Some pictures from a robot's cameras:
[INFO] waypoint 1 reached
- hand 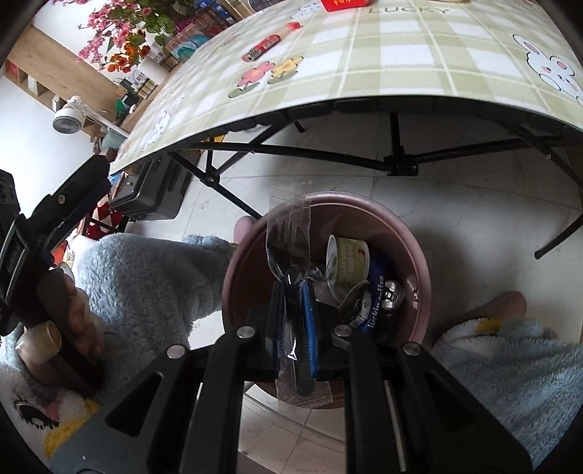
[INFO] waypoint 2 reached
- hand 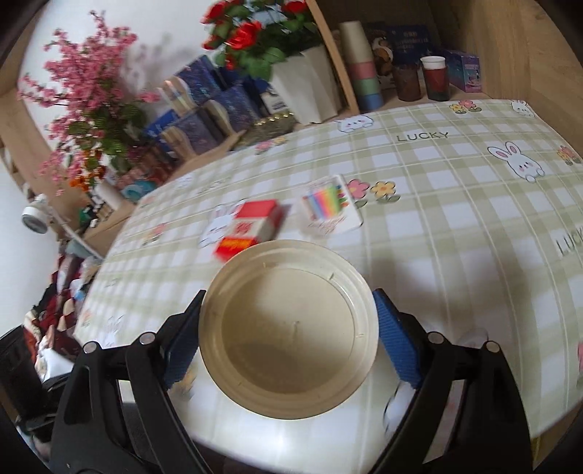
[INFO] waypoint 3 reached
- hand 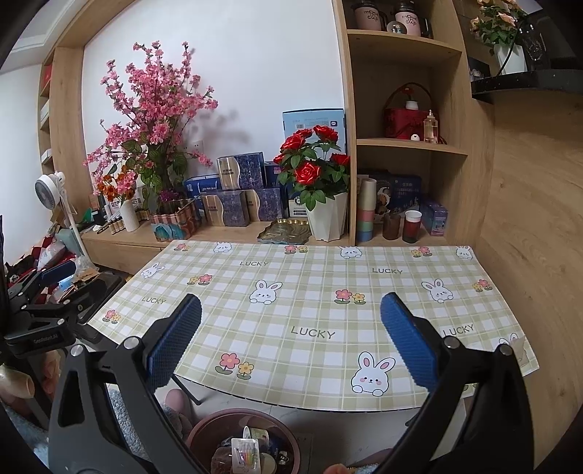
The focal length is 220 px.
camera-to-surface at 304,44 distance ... 79.9 cm.
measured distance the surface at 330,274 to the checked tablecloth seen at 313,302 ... 12.4 cm.
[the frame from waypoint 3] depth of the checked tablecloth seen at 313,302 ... 54.2 cm.
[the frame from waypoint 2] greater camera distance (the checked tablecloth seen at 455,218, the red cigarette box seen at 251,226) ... The red cigarette box.
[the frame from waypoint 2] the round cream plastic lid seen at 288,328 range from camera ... 10.4 cm.
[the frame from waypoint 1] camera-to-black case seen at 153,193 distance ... 94.9 cm.
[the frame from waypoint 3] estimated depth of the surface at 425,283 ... 54.8 cm.
